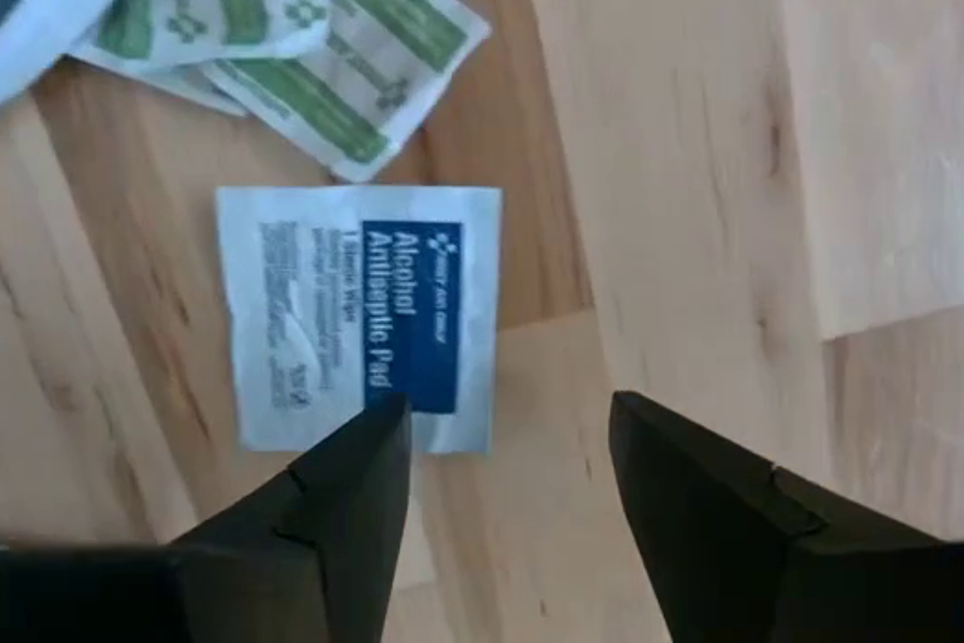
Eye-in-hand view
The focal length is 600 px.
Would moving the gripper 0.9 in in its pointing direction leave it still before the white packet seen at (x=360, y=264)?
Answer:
Nope.
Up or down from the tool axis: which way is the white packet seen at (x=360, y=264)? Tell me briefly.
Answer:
Shift up.
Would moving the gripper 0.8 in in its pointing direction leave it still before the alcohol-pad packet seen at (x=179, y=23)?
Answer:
Nope.
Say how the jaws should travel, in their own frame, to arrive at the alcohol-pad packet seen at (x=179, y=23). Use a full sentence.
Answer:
You'd move 56 mm to the left, 66 mm up and 9 mm forward.
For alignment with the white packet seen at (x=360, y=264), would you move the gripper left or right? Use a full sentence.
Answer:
To grasp the white packet seen at (x=360, y=264), the jaws have to slide left.
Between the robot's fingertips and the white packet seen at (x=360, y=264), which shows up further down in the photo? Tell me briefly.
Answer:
In the photo, the robot's fingertips appear further down.
